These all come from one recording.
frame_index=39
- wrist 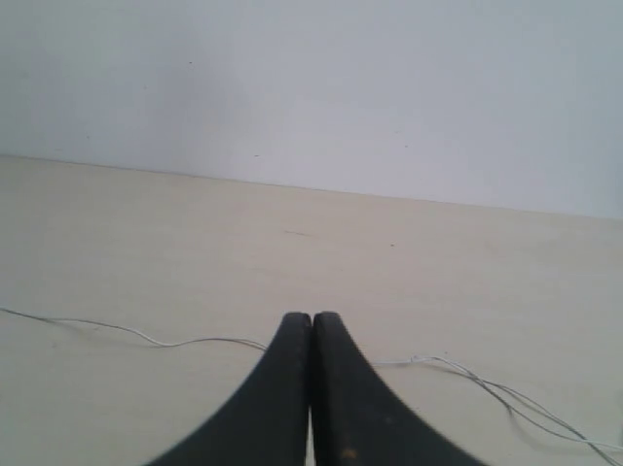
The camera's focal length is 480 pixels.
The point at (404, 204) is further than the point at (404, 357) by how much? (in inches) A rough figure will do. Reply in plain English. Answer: I'd say 11 in.
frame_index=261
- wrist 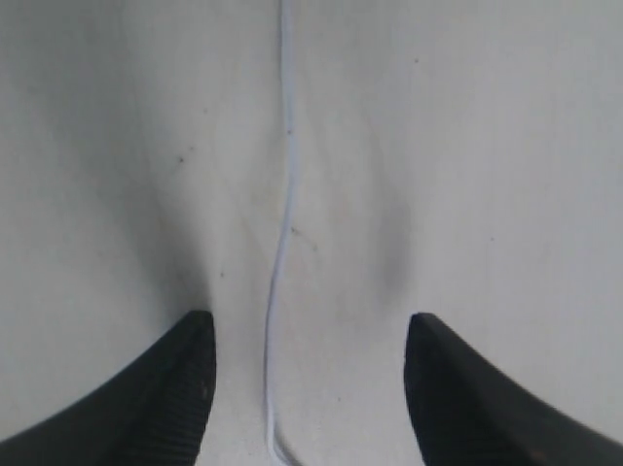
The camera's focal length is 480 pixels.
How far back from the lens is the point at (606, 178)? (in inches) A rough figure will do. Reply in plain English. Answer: Approximately 5 in.
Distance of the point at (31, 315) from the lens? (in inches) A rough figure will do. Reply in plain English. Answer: Approximately 5 in.
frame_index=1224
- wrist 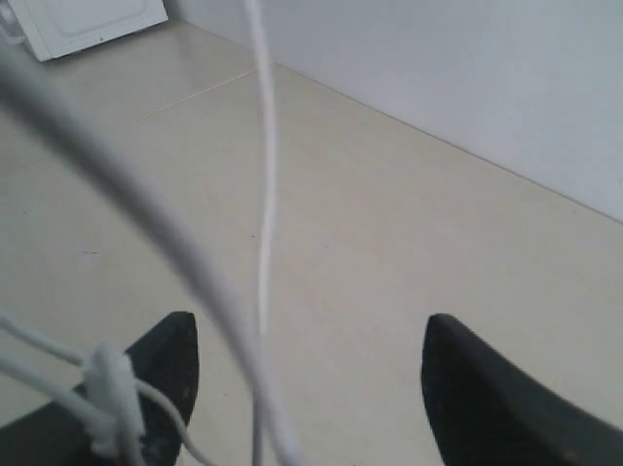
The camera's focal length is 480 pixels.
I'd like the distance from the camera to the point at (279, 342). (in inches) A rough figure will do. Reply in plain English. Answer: Around 16 in.
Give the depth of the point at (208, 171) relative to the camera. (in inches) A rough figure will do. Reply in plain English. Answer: Estimated at 25 in.
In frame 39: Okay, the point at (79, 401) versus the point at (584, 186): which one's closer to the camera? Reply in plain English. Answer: That's the point at (79, 401).
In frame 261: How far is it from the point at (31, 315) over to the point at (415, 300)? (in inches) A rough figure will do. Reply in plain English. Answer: My estimate is 4 in.
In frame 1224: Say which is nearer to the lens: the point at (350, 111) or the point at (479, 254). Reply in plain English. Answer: Going with the point at (479, 254).
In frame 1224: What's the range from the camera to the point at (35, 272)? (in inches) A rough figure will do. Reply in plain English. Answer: Close to 21 in.
